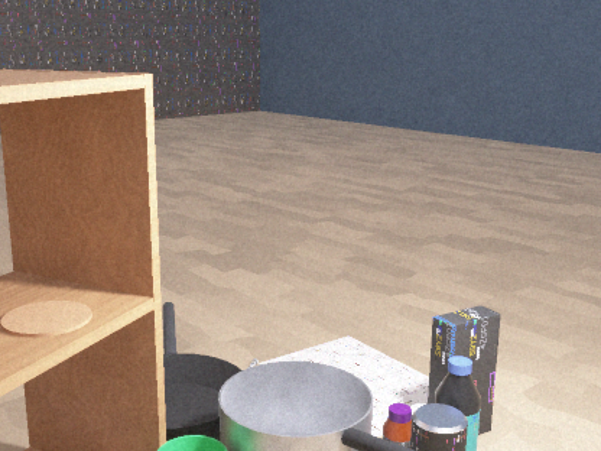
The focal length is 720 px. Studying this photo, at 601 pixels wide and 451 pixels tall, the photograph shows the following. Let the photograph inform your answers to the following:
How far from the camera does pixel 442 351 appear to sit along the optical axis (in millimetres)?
1005

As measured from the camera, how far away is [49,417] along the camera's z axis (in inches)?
37.49

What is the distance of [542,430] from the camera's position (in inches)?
42.61

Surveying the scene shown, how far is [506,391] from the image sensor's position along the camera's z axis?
119.7 cm

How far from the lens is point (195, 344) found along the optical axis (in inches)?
53.09

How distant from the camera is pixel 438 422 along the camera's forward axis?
2.823ft

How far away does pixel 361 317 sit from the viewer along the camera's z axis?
1.49 m

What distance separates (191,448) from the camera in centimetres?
90.7

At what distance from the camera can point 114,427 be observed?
0.91 metres
